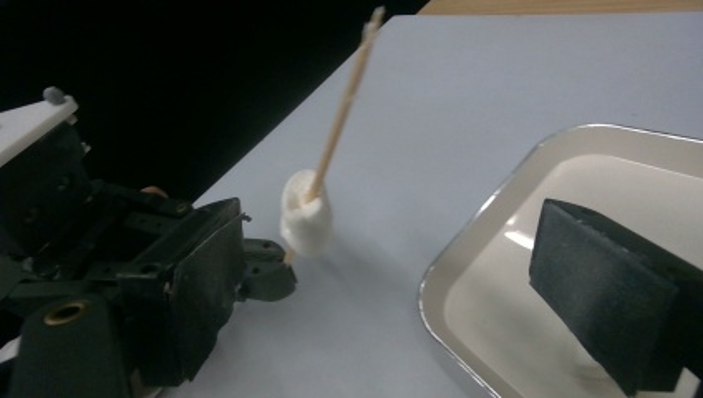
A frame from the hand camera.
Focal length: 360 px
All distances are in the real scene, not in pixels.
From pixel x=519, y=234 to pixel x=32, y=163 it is 238 millimeters.
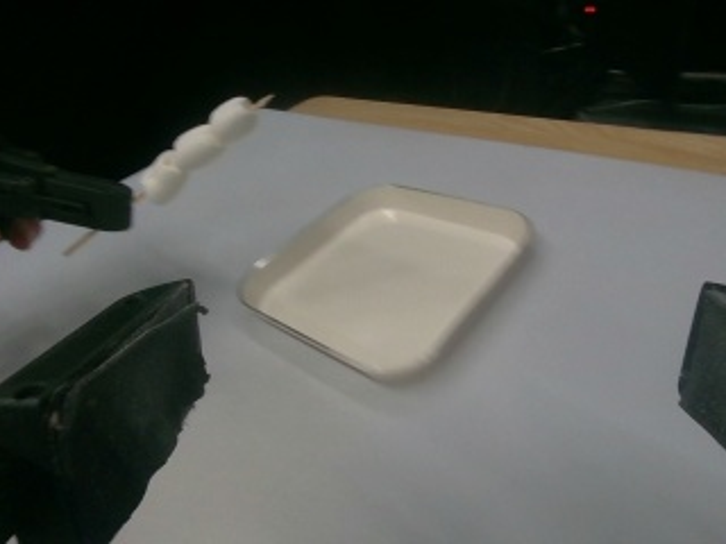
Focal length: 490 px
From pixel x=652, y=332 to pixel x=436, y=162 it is 245 millimeters.
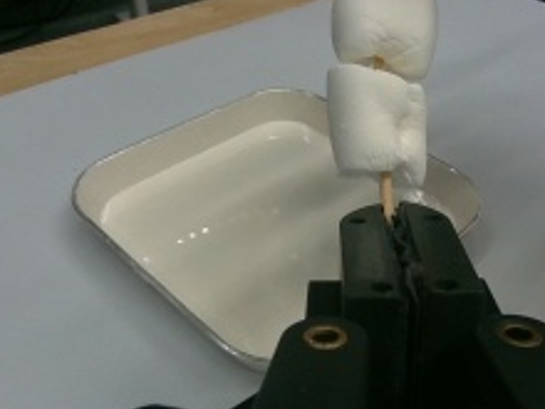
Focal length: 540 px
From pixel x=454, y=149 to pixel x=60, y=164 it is 220 millimeters.
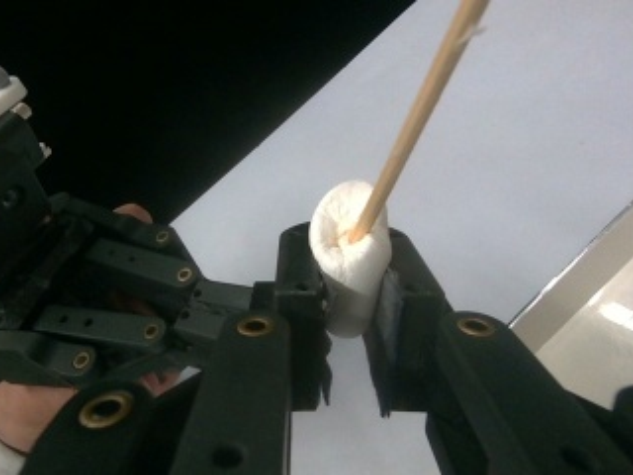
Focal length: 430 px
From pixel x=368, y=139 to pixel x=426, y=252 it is 135 millimeters.
